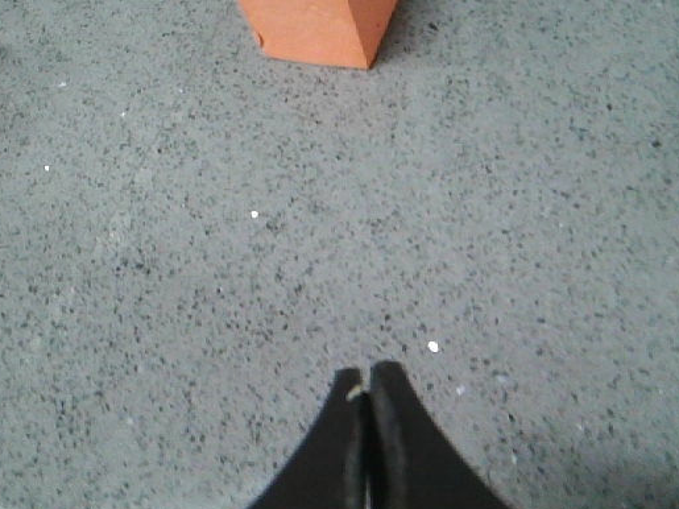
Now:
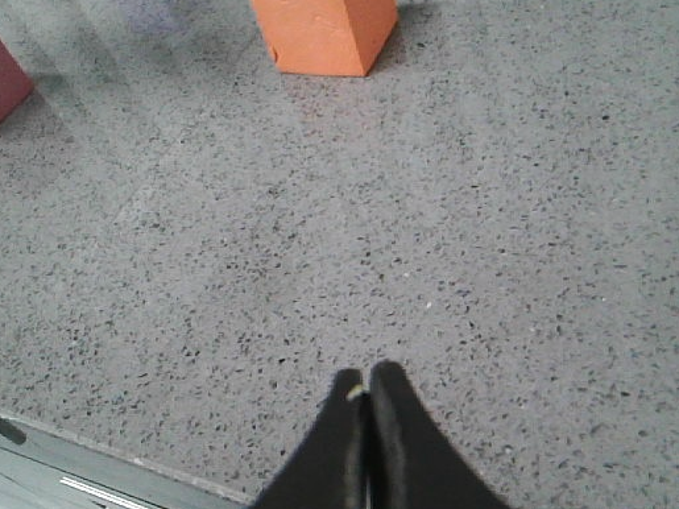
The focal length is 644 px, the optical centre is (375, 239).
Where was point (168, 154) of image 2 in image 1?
[143, 168]
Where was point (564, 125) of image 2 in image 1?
[608, 153]
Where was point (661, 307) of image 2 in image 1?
out of view
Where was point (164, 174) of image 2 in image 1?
[141, 196]
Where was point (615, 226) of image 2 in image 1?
[675, 297]
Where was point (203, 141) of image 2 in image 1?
[183, 152]
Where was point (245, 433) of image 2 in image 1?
out of view
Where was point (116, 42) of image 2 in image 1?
[66, 3]
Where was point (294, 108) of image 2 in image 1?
[288, 110]
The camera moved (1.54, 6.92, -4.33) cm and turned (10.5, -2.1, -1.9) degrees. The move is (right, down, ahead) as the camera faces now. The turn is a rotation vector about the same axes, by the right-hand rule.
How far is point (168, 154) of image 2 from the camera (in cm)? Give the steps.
Match in image 1: (143, 168)
Lens distortion: small
Without the rotation = (143, 168) rotated by (-10.5, 2.1, 1.9) degrees = (171, 279)
Disparity in y = 279 - 154 = 125 px
Pixels from centre = 279 - 239 = 40 px
Depth = (focal length * move down - pixels from centre * move ahead) / disparity = (644 * 6.92 - 40 * (-4.33)) / 125 = (4456.48 - (-173.2)) / 125 = 4629.68 / 125 = 37.0 cm
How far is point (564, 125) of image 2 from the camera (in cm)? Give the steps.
Match in image 1: (608, 153)
Lens distortion: small
Without the rotation = (608, 153) rotated by (-10.5, 2.1, 1.9) degrees = (634, 279)
Disparity in y = 279 - 125 = 154 px
Pixels from centre = 279 - 239 = 40 px
Depth = (focal length * move down - pixels from centre * move ahead) / disparity = (644 * 6.92 - 40 * (-4.33)) / 154 = (4456.48 - (-173.2)) / 154 = 4629.68 / 154 = 30.1 cm
